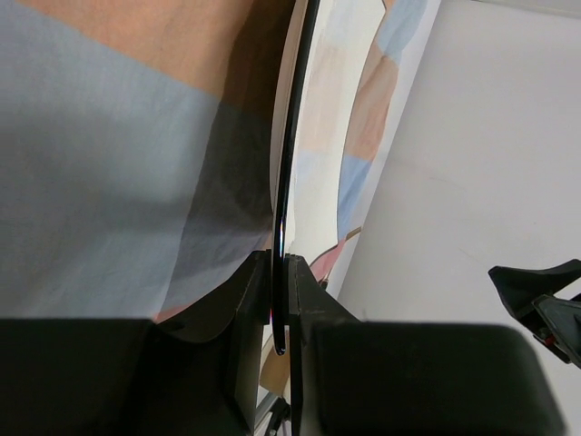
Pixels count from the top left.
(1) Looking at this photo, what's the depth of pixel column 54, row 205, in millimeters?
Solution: ~99 millimeters
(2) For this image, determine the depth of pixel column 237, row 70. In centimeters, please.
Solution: ~15 centimeters
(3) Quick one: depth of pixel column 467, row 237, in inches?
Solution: ~30 inches
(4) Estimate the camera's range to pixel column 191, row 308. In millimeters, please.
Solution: ~89 millimeters
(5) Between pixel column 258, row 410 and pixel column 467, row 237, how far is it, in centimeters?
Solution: ~55 centimeters
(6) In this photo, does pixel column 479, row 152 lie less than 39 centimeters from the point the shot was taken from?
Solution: no
